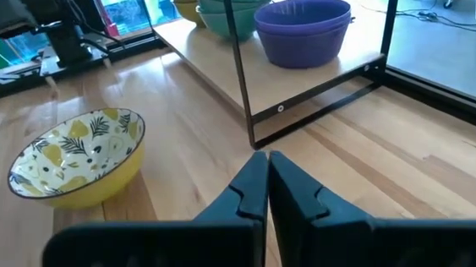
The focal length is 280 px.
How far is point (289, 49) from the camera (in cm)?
31.8
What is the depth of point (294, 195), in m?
0.069
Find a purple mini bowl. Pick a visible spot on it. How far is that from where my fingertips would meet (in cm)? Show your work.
Where the fingertips would meet: at (271, 163), depth ≈ 10.9 cm
Purple mini bowl: at (307, 16), depth ≈ 38.6 cm
Ahead = object depth - fingertip depth = 38.6 - 10.9 = 27.7 cm
Right of the fingertips ≈ 7.7 cm
Down from the fingertips ≈ -15.8 cm
Distance = √(ahead² + right² + down²) = √(27.7² + 7.7² + (-15.8)²) = 32.8 cm
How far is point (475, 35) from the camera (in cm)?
218.3
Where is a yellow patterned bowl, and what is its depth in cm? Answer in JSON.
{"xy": [78, 164], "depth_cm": 29.6}
